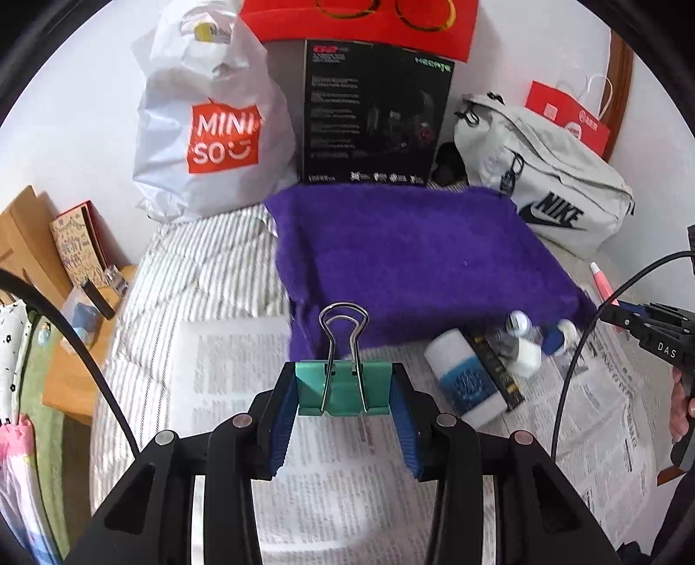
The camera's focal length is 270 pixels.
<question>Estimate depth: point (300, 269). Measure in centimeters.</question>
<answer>22.7 cm.</answer>
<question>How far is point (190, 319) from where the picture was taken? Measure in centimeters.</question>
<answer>22.6 cm.</answer>
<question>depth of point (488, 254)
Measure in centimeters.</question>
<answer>30.7 cm.</answer>
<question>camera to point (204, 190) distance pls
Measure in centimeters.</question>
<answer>28.3 cm.</answer>
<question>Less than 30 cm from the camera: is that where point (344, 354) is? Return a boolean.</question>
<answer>True</answer>
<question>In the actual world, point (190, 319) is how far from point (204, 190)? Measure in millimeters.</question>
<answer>170 mm.</answer>
